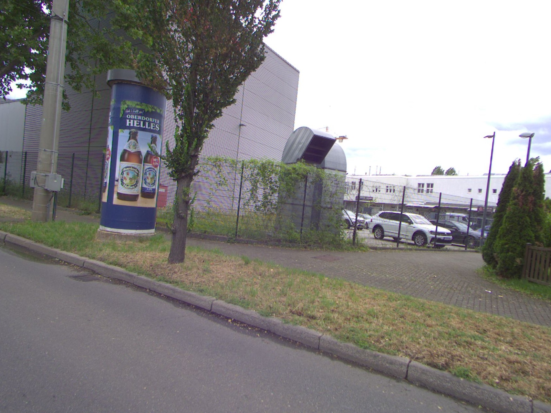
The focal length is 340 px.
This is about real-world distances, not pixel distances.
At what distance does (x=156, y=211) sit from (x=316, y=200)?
5486 mm

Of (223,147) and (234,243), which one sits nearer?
(234,243)

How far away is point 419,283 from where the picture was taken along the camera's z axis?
26.0 ft

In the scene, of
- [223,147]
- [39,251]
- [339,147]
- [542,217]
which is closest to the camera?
[39,251]

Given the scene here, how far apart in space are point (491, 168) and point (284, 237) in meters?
12.7

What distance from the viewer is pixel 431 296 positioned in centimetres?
678

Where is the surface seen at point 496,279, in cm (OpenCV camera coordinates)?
(631, 202, 953)

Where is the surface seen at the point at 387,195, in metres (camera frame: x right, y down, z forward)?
(26.30, -2.47, 79.33)

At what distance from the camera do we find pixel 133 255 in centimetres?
713

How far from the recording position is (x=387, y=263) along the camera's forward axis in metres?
10.6

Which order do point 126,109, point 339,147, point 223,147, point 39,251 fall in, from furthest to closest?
point 223,147, point 339,147, point 126,109, point 39,251

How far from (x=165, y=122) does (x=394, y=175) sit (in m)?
75.1

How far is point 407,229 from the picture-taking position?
1753 centimetres

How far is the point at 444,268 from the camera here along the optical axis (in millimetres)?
10827

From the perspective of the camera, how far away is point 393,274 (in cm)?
882

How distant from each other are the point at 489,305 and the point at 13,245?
1106 centimetres

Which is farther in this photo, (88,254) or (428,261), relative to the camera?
(428,261)

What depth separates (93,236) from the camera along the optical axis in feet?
28.3

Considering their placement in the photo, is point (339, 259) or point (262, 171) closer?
point (339, 259)

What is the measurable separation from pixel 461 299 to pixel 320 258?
413 cm

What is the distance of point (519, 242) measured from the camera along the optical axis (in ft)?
30.4

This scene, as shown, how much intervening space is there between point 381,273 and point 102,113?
61.0 ft

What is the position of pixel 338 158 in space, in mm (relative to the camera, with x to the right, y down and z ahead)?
(2584, -1911, 13993)
